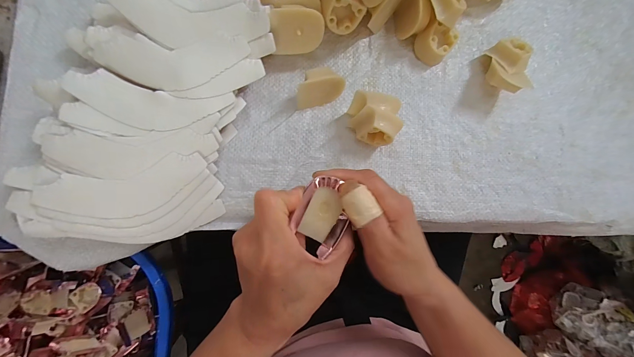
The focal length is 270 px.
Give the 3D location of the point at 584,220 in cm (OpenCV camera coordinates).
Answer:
(29.4, 4.6, 29.4)

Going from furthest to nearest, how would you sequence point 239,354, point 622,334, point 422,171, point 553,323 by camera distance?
point 553,323
point 622,334
point 422,171
point 239,354

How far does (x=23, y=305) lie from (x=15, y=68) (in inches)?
10.54

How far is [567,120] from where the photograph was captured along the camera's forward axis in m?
0.300

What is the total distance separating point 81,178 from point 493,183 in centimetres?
37.7

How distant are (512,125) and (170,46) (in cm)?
34.3

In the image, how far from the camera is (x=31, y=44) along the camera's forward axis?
233 mm

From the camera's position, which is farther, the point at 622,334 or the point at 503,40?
the point at 622,334

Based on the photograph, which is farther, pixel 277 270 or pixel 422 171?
pixel 422 171

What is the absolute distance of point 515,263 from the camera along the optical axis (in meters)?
1.046

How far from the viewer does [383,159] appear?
26.9 cm

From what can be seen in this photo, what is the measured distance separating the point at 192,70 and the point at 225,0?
0.203ft

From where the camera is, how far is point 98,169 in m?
0.209

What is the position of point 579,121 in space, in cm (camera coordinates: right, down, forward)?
(29.7, -6.4, 30.2)

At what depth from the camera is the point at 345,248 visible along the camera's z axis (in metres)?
0.197

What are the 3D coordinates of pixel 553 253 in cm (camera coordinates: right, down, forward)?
(91.1, 29.0, 102.9)

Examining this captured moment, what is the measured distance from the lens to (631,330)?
2.655 ft

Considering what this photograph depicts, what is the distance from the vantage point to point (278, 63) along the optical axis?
0.264 metres

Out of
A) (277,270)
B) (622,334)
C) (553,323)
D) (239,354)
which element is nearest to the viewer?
(277,270)

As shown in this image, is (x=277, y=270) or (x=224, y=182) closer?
(x=277, y=270)

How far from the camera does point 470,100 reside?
289mm

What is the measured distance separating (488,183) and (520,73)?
0.374ft

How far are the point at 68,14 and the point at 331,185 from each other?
28.7 cm
